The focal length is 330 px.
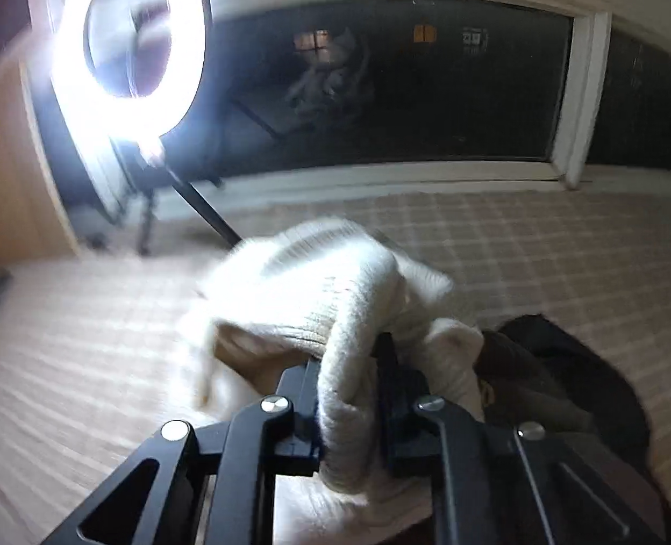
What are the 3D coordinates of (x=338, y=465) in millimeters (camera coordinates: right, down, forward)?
(0, 51, 77)

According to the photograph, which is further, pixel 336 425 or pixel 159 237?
pixel 159 237

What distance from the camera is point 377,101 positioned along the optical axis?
44.9 centimetres

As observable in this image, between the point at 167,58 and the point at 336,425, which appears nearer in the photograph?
the point at 336,425

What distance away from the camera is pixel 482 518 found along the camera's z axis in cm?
4.1

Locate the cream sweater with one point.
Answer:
(346, 305)

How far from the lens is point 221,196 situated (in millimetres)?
557

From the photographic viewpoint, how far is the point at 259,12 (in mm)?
330

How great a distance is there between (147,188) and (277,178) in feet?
0.92

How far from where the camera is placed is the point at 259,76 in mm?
414

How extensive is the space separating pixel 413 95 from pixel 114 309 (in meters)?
0.55

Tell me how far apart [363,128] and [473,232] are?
0.768 feet

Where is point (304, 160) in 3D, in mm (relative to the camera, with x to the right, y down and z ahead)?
(-53, -186, 531)

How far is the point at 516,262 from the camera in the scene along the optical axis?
38.1 centimetres

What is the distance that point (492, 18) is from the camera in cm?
32.7

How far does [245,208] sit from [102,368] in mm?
338

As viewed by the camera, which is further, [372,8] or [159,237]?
[159,237]

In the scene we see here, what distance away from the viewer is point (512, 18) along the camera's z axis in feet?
1.05
